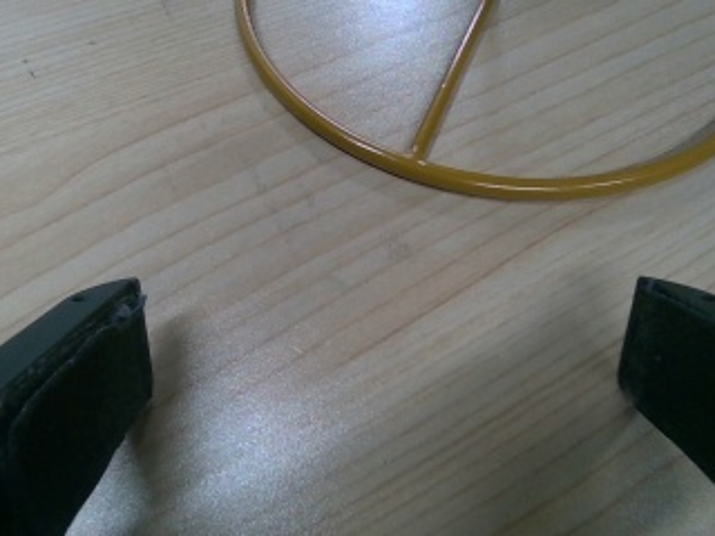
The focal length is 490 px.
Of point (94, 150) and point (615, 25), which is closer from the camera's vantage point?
point (94, 150)

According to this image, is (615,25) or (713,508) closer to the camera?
(713,508)

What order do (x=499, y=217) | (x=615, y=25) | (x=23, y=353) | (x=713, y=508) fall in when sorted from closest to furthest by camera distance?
(x=23, y=353) < (x=713, y=508) < (x=499, y=217) < (x=615, y=25)

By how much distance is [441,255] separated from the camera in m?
0.133

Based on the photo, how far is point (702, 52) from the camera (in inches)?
6.74

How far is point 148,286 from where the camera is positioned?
12.6 centimetres

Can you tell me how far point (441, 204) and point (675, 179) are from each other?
7.0 cm

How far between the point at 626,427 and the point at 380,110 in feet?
0.363

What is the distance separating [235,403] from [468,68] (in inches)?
5.13

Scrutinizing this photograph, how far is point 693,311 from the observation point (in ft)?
0.257

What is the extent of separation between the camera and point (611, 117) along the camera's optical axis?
157 mm

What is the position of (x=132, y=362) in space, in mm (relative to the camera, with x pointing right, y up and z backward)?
(-39, -17, -82)

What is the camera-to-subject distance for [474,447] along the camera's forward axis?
11.1 centimetres

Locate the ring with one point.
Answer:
(519, 179)

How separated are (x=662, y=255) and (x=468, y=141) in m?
0.062

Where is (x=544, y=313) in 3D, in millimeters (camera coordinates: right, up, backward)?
(47, -12, -126)

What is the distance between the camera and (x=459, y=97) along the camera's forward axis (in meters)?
0.159

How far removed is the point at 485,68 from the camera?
0.165 m
